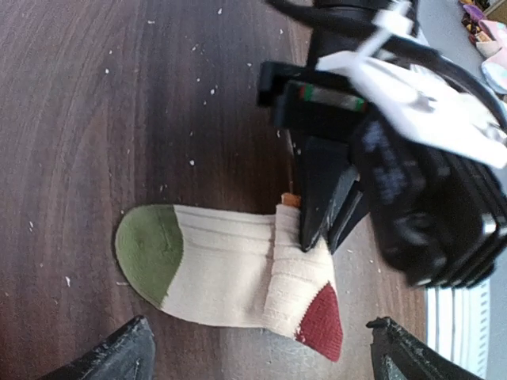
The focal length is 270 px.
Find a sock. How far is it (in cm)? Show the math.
Location: (208, 267)
Edge pixels: (219, 326), (249, 214)
Apparent size = sqrt((249 - 219)^2 + (326 - 214)^2) = 116 px
True size: about 7.7 cm
Distance from the camera = focal length * true size / apparent size = 270 * 7.7 / 116 = 17.9 cm
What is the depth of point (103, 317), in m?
0.138
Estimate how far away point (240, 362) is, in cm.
15.4
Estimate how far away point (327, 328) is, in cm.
13.3
